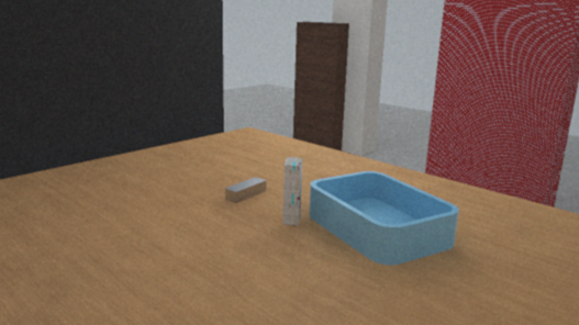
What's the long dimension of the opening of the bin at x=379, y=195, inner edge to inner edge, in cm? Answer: 19
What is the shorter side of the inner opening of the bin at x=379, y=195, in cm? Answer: 13
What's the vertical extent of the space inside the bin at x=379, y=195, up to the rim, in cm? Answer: 5
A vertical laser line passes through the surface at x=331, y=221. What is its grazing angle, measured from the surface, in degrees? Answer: 0
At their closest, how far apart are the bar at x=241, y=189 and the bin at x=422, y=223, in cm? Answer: 12
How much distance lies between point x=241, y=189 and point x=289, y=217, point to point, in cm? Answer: 13
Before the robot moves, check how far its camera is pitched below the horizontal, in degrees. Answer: 18
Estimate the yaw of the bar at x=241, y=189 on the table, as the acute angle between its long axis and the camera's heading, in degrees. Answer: 38
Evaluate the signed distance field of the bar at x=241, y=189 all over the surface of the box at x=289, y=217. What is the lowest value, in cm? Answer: 9
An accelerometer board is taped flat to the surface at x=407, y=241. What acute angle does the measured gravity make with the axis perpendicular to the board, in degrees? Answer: 90
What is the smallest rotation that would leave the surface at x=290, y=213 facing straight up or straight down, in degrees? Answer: 90
